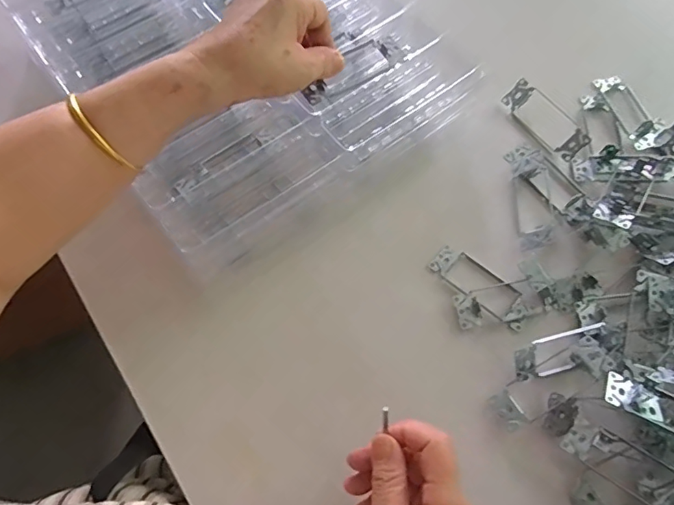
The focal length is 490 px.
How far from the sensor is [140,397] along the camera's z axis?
17.35 inches

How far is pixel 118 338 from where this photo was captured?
1.476ft

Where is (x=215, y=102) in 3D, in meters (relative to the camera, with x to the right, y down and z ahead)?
(-0.084, -0.104, 0.339)

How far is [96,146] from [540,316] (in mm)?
402

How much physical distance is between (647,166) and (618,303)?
0.498 ft

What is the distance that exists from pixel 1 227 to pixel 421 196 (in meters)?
0.36

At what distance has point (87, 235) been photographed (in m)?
0.44

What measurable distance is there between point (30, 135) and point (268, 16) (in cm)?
17.4

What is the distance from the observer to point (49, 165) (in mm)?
304

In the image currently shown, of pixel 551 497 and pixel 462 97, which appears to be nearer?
pixel 551 497

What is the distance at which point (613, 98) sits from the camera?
0.57 m

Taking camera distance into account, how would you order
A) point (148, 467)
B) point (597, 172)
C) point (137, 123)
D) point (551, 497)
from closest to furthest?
point (137, 123) → point (551, 497) → point (148, 467) → point (597, 172)

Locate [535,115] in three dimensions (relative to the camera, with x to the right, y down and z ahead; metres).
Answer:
(0.224, -0.154, 0.550)

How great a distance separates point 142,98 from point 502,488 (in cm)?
40.8

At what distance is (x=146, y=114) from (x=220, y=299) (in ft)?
0.67

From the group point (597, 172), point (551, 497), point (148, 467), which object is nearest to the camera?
point (551, 497)

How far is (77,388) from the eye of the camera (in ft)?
3.49

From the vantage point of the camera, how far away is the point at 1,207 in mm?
297

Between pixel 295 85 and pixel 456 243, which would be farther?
pixel 456 243

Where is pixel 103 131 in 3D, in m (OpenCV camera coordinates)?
(-0.155, -0.081, 0.325)

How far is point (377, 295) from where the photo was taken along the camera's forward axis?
0.48 meters

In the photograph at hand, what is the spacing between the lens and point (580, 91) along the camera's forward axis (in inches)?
22.68

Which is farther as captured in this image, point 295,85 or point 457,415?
point 457,415
